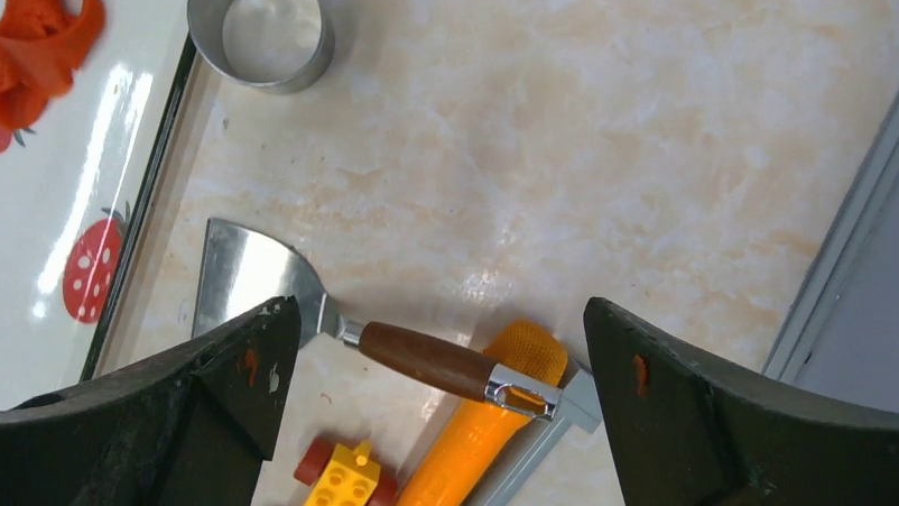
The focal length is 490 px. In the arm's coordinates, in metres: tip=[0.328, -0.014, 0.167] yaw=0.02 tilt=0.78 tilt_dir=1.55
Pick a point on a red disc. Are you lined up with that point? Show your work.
Red disc: at (317, 454)
Where the gripper would land if lowered straight down: (432, 250)
Gap right in the image ≈ -0.072 m
Gap up in the image ≈ -0.128 m
Image right, in the arm's axes = (cos(yaw), sin(yaw)) = (cos(0.02), sin(0.02)) = (1.000, 0.020)
Image up, in the arm's axes = (-sin(yaw), cos(yaw)) = (-0.020, 1.000)
Move = gap right × image right + gap up × image up = -0.072 × (1.000, 0.020) + (-0.128) × (-0.020, 1.000) = (-0.069, -0.129) m
Goal = tip + move = (0.328, -0.014) + (-0.069, -0.129) = (0.259, -0.143) m
Length of the move = √((-0.069)² + (-0.129)²) = 0.146 m
Lined up (within 0.02 m)? 0.146 ≥ 0.02, so no
